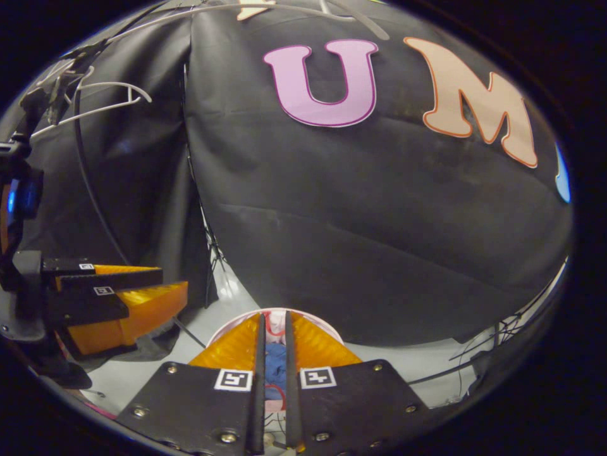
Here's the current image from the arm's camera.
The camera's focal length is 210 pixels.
Does pixel (341, 243) lie beyond 40 inches of the camera?
Options: No | Yes

No

I'm checking: pixel (432, 313) further than 10 inches from the camera?
Options: Yes | No

Yes

Estimate how far from the lens pixel (331, 361) is.
Options: 3.1 inches | 5.9 inches

3.1 inches

What's the depth to pixel (117, 144)?
Options: 13.0 inches | 6.7 inches

13.0 inches

I need to know: is pixel (171, 368) nearer the camera than pixel (403, 284) is?
Options: Yes | No

Yes

